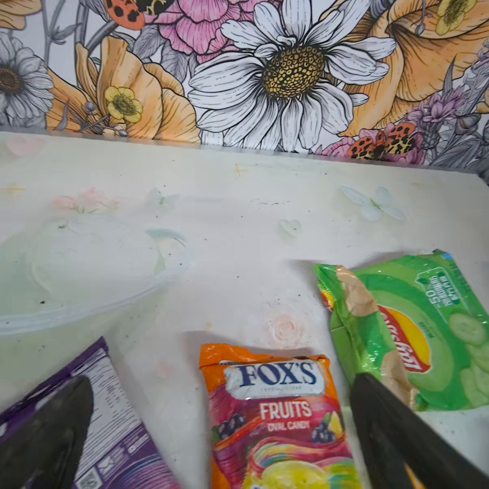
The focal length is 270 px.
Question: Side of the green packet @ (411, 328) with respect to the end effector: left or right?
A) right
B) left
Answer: A)

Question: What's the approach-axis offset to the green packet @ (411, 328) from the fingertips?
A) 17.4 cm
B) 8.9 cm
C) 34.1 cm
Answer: A)

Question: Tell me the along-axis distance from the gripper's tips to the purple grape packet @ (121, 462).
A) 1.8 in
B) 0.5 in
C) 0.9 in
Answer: A)

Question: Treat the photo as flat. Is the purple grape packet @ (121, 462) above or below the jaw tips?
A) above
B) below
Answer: B)

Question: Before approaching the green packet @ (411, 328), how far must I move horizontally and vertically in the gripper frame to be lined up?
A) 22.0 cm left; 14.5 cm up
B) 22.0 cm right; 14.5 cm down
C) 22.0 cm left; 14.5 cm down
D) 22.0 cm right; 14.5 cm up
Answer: B)

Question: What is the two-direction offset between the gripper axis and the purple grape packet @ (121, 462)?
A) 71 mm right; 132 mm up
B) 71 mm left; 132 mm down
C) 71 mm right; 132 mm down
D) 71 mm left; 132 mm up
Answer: B)

